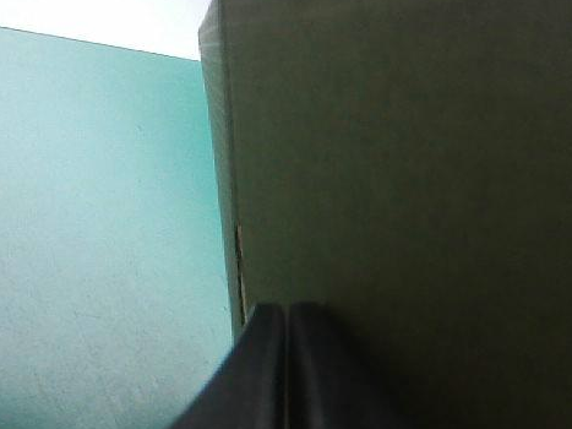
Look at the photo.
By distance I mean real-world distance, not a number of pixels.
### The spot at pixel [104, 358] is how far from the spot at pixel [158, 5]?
Close to 2362 millimetres.

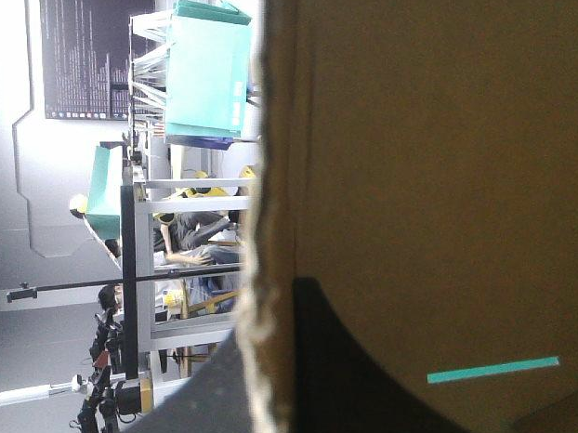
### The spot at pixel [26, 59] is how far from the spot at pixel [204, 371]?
Close to 4279 millimetres.

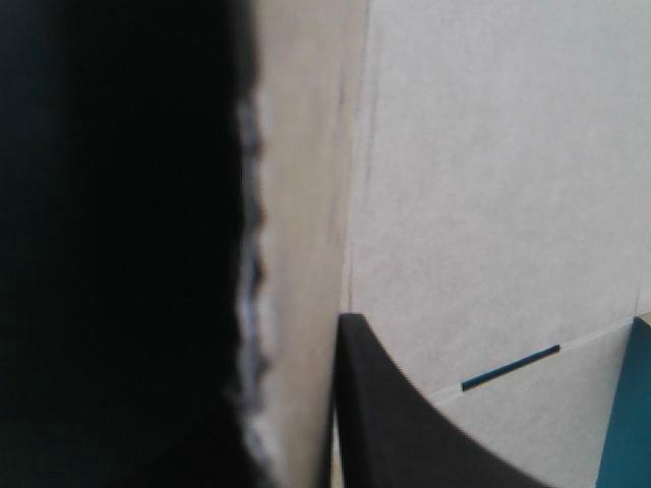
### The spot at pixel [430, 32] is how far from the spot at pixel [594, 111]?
Close to 91 millimetres.

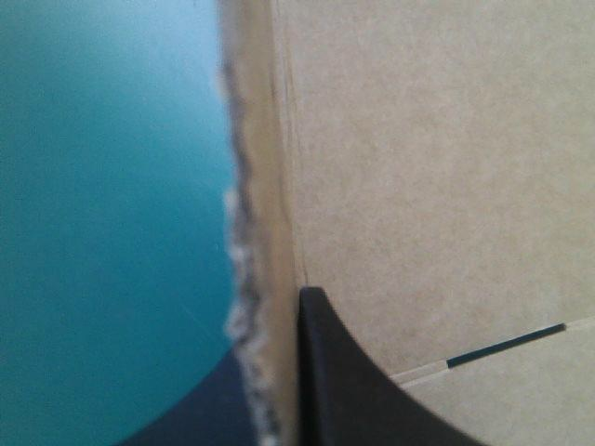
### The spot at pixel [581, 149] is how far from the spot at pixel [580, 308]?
Close to 80 millimetres.

